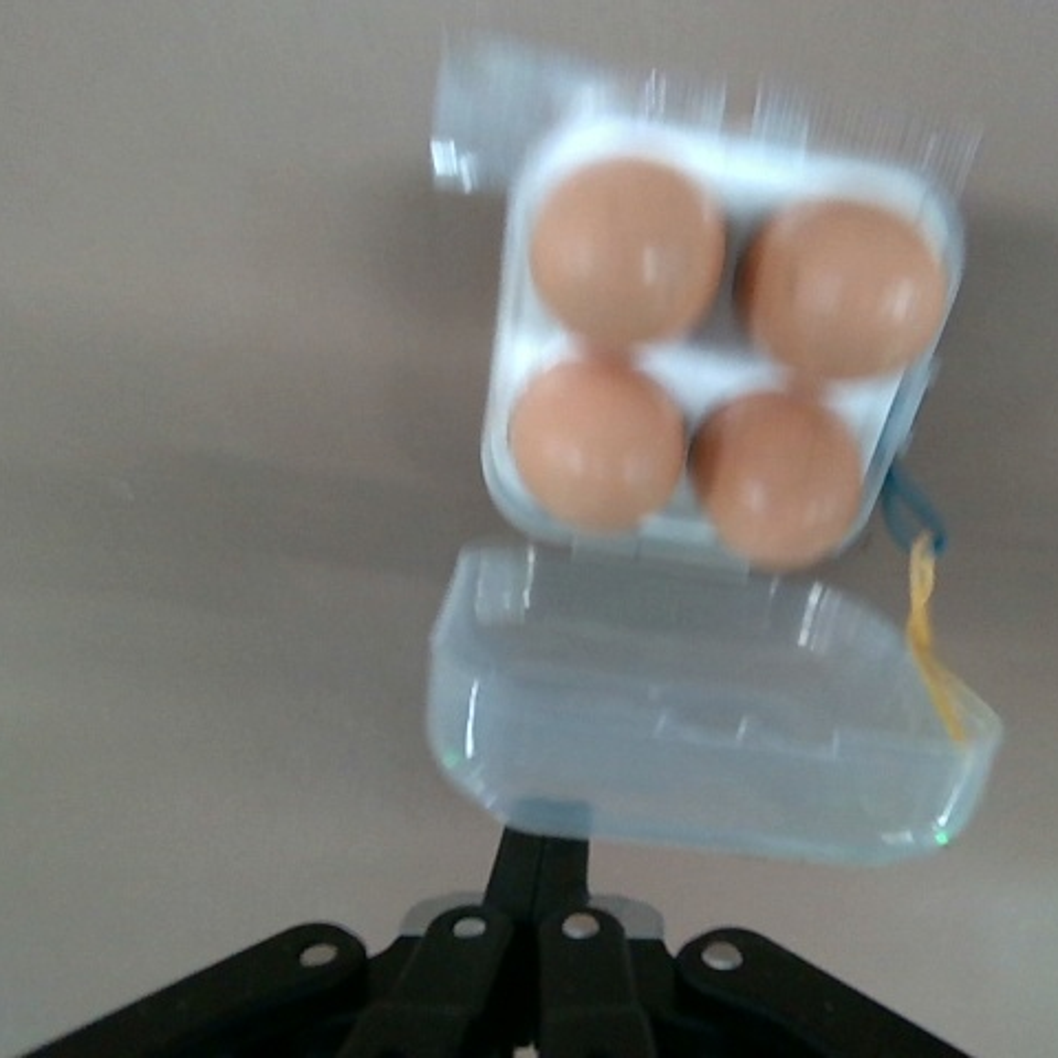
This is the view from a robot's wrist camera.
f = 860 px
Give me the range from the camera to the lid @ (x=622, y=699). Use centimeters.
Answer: 19.3 cm.
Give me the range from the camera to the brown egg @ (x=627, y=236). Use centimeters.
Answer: 17.7 cm.
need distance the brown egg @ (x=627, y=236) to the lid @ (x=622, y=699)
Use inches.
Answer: 3.9 in.
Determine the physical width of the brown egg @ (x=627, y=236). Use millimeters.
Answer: 41 mm.
